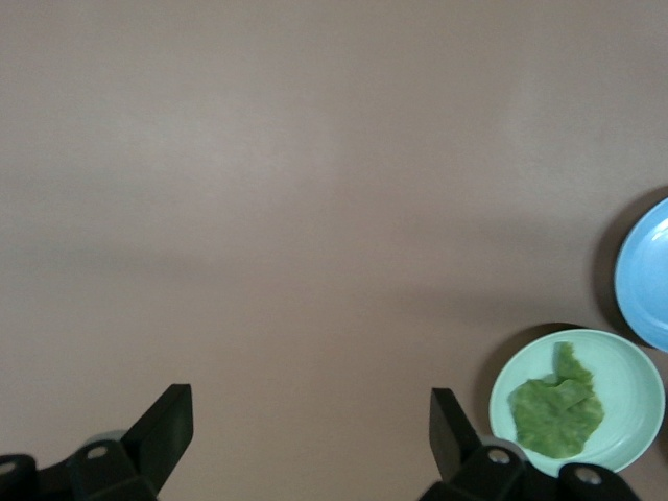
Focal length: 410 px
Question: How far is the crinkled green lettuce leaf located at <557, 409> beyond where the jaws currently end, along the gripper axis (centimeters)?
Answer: 31.5

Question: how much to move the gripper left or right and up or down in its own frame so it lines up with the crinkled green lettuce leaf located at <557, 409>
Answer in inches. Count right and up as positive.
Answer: (11.0, -6.1)

